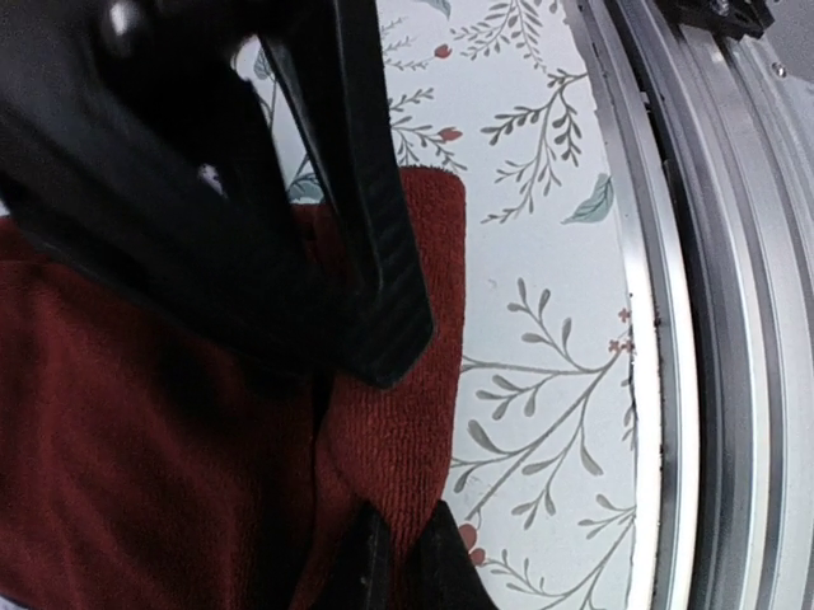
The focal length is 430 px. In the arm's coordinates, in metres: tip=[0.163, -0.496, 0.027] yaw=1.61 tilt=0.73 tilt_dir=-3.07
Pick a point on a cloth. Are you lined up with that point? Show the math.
Cloth: pixel (171, 479)
Spot straight below the gripper: (404, 518)
Error right in the picture: about -0.068 m
Error up in the picture: about 0.003 m
Picture right, in the arm's axes = (cos(yaw), sin(yaw)) = (cos(1.61), sin(1.61)) = (-0.039, 0.999)
Picture up, in the arm's axes = (-sin(yaw), cos(yaw)) = (-0.999, -0.039)
Move = error right * picture right + error up * picture up = -0.068 * (-0.039, 0.999) + 0.003 * (-0.999, -0.039) = (0.000, -0.068) m
Target = tip + move = (0.163, -0.496) + (0.000, -0.068) = (0.163, -0.564) m
Length of the move = sqrt(0.000^2 + (-0.068)^2) = 0.068 m
Lined up (within 0.02 m)? 0.068 >= 0.02, so no
